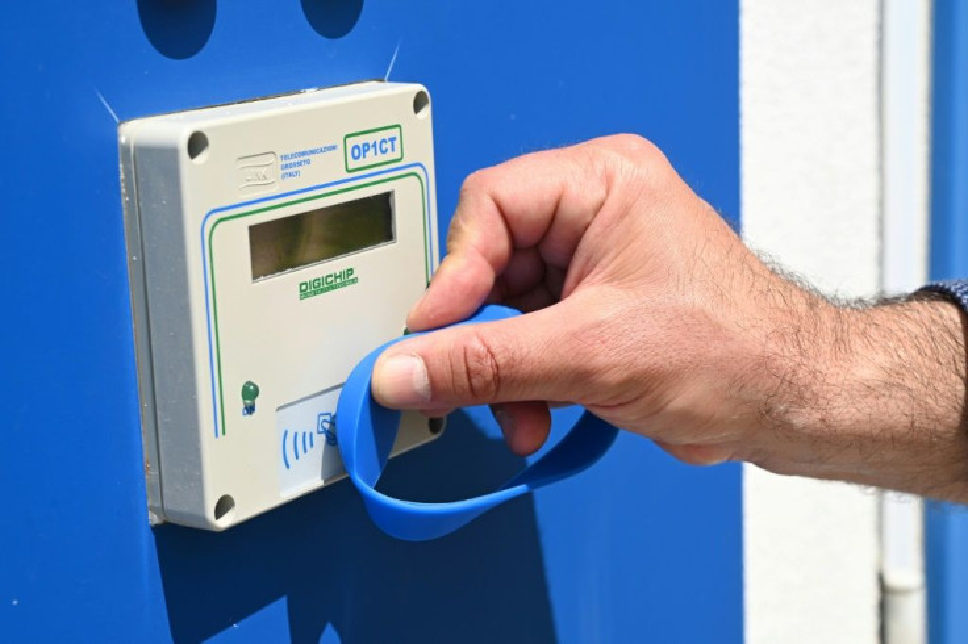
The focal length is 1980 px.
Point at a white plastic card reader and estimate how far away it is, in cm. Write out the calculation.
Position in the image: (268, 283)
Edges: (197, 523), (328, 90)
Apparent size = √((328 − 197)² + (523 − 90)²) = 452 px
Physical size ≈ 12.2 cm
Depth = focal length × physical size / apparent size = 1980 × 12.2 / 452 = 53.4 cm
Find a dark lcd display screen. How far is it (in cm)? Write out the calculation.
Position in the image: (321, 234)
Edges: (250, 254), (392, 213)
Apparent size = √((392 − 250)² + (254 − 213)²) = 148 px
Physical size ≈ 4.1 cm
Depth = focal length × physical size / apparent size = 1980 × 4.1 / 148 = 54.9 cm
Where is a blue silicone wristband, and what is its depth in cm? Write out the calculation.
Position in the image: (442, 518)
Edges: (339, 452), (600, 458)
Apparent size = √((600 − 339)² + (458 − 452)²) = 261 px
Physical size ≈ 7.4 cm
Depth = focal length × physical size / apparent size = 1980 × 7.4 / 261 = 56.1 cm
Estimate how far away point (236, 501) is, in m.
0.532
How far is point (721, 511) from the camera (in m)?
0.783
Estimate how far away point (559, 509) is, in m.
0.687
